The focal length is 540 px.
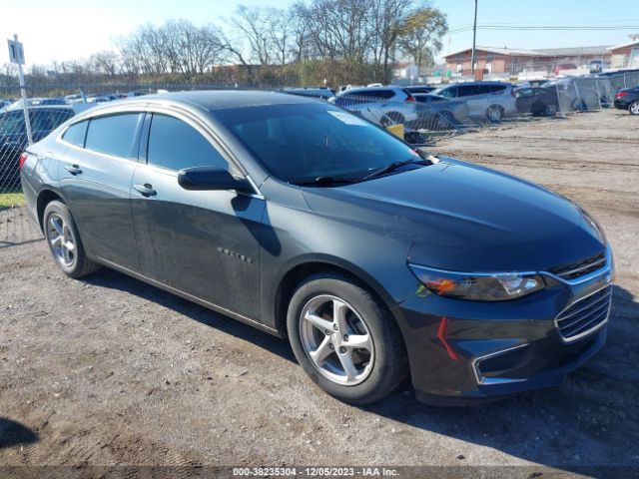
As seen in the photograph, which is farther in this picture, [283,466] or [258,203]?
[258,203]

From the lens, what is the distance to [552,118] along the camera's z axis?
78.1 feet

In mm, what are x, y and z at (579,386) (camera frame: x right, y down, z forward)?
(1543, 874, 3199)

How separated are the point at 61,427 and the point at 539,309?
2650 mm

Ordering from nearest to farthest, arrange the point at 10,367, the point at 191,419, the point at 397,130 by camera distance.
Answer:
the point at 191,419 < the point at 10,367 < the point at 397,130

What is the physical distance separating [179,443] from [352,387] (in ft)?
3.22

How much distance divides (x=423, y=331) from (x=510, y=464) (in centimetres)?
76

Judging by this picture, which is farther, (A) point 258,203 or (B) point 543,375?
(A) point 258,203

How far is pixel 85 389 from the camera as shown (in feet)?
11.2

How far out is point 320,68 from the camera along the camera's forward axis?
2259 inches

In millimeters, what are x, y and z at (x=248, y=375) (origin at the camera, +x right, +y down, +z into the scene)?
(-462, 883, 3492)

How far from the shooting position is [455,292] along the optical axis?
8.60ft

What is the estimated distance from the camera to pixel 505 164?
38.0 ft

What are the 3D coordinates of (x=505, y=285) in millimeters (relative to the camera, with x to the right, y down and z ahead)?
(902, 225, 2611)

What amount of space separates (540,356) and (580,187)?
280 inches

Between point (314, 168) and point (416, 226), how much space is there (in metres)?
1.02

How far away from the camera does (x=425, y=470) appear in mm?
2604

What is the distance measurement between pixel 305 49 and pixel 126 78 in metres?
26.1

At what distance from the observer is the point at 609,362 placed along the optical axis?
344 centimetres

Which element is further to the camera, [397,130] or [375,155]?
[397,130]

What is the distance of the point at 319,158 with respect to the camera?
12.2 ft

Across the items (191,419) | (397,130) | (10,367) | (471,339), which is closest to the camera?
(471,339)

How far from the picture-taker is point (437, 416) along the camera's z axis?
3.02 metres
